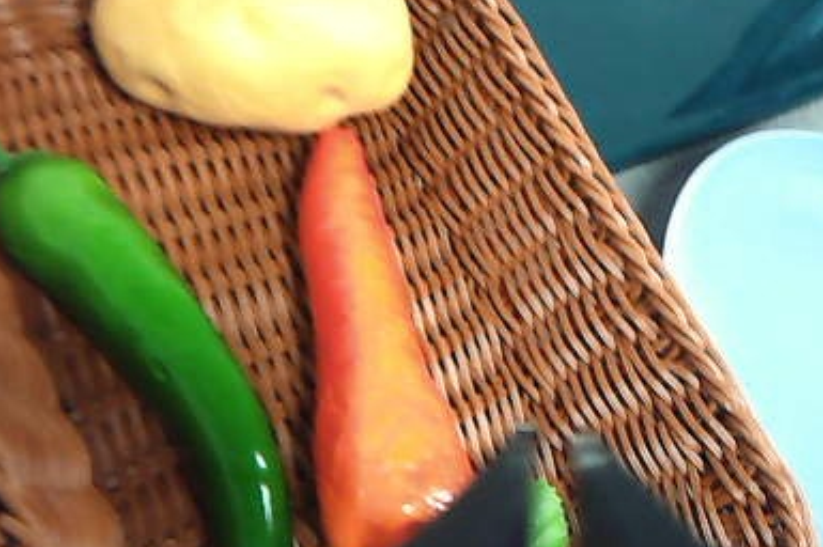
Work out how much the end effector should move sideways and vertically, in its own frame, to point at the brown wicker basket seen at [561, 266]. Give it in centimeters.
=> The sideways and vertical offset from the gripper's axis to the brown wicker basket seen at [561, 266] is 0.2 cm right and 3.9 cm down.
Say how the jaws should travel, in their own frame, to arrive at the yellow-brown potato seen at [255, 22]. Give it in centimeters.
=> In the end effector's own frame, reaching the yellow-brown potato seen at [255, 22] takes a move of 8.5 cm left, 3.9 cm up and 16.9 cm forward.
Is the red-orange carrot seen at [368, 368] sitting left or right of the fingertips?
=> Horizontally, the red-orange carrot seen at [368, 368] is offset from the gripper to the left.
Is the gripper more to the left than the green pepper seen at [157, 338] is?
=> No.
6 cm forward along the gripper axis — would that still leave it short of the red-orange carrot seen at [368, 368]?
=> Yes.
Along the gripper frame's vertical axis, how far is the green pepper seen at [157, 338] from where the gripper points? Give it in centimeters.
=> The up/down move of the end effector in its own frame that lines it up with the green pepper seen at [157, 338] is 3.4 cm down.
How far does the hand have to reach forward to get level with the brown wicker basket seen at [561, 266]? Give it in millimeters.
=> The approach-axis offset between the TCP and the brown wicker basket seen at [561, 266] is 179 mm.
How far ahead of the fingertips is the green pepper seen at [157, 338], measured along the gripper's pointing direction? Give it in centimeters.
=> The approach-axis offset between the TCP and the green pepper seen at [157, 338] is 11.3 cm.
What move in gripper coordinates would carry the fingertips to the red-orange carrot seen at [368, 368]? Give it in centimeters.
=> In the end effector's own frame, reaching the red-orange carrot seen at [368, 368] takes a move of 5.1 cm left, 4.9 cm down and 12.6 cm forward.
